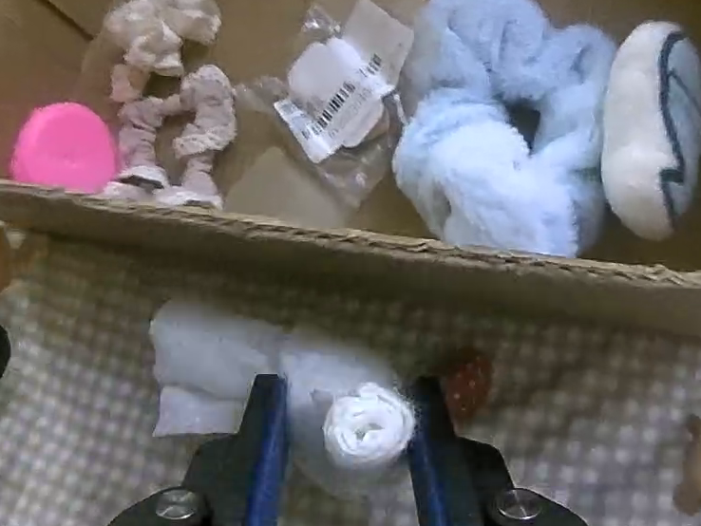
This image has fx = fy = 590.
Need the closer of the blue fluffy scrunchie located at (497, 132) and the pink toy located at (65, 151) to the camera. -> the blue fluffy scrunchie
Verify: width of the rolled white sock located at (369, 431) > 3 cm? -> no
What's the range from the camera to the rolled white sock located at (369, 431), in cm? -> 10.2 cm
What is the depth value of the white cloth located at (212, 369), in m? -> 0.129 m
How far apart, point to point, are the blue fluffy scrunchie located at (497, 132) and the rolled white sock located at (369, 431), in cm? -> 8.9 cm
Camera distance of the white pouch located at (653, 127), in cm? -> 13.5 cm
